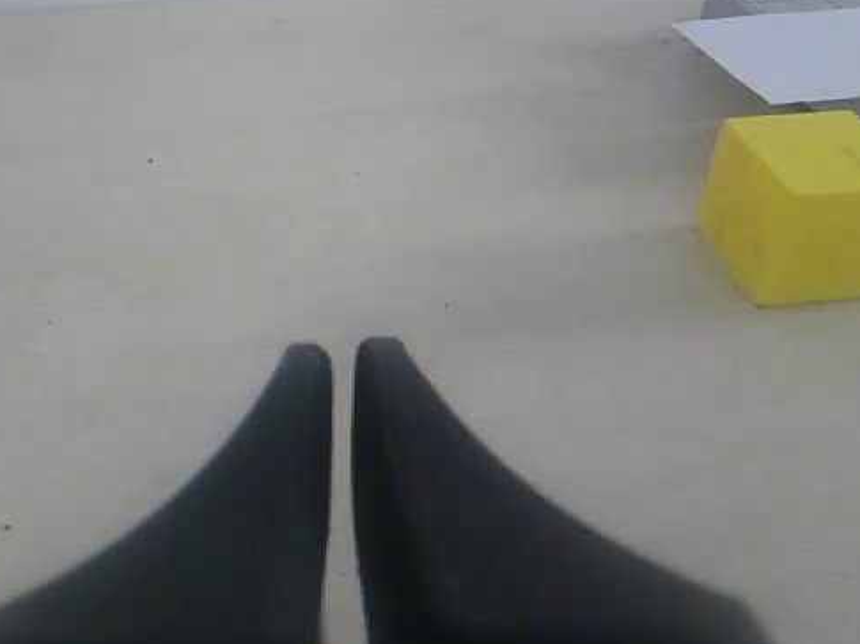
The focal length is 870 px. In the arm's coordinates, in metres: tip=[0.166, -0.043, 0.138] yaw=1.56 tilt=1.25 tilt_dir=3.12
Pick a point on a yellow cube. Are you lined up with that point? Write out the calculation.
Yellow cube: at (811, 206)
Spot straight below the gripper: below the image
Error right in the image: about 0.184 m
Error up in the image: about 0.194 m
Image right, in the arm's axes = (cos(yaw), sin(yaw)) = (cos(1.56), sin(1.56)) = (0.011, 1.000)
Image up, in the arm's axes = (-sin(yaw), cos(yaw)) = (-1.000, 0.011)
Move = error right * image right + error up * image up = 0.184 * (0.011, 1.000) + 0.194 * (-1.000, 0.011) = (-0.192, 0.186) m
New position = tip + move = (0.166, -0.043) + (-0.192, 0.186) = (-0.026, 0.143) m
Length of the move = sqrt((-0.192)^2 + 0.186^2) = 0.267 m
Lined up (within 0.02 m)? 0.267 >= 0.02, so no
